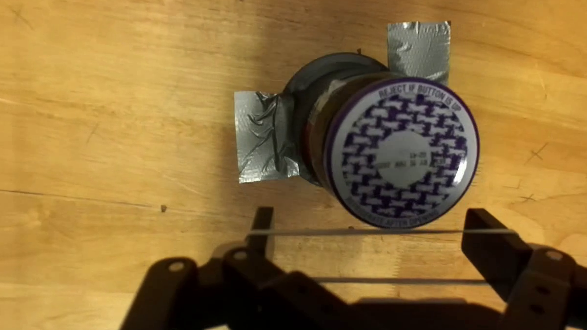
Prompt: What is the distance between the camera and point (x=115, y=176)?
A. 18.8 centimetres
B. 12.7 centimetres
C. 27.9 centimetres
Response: C.

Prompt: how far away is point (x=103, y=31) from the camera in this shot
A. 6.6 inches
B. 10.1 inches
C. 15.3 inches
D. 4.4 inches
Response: B.

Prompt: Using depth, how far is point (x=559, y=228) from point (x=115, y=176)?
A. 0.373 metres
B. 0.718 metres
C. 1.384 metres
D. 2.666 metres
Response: A.

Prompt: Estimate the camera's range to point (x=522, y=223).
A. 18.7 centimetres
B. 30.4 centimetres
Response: B.

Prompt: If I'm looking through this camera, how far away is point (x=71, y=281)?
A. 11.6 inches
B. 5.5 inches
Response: A.

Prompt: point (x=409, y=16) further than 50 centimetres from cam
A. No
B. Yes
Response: A.

